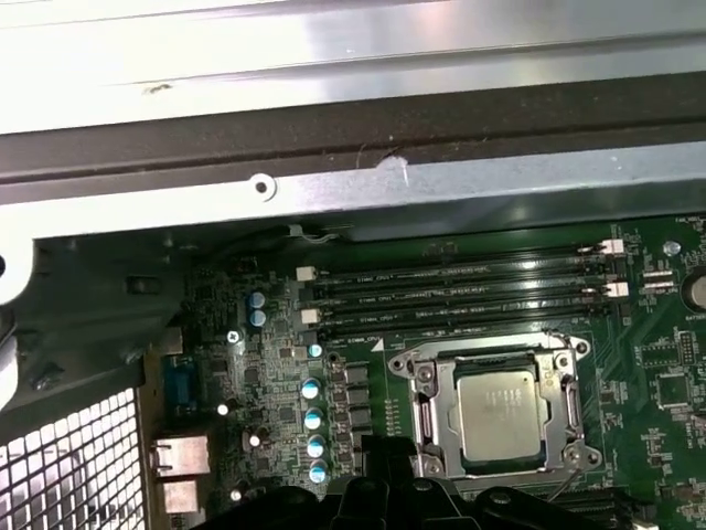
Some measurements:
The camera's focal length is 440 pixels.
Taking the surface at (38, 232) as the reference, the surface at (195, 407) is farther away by 5.7 inches.
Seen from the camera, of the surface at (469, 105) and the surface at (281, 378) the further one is the surface at (281, 378).
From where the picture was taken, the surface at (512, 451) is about 8.4 inches away.
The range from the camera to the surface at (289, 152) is 3.0 inches.
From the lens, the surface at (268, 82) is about 2.9 inches away.
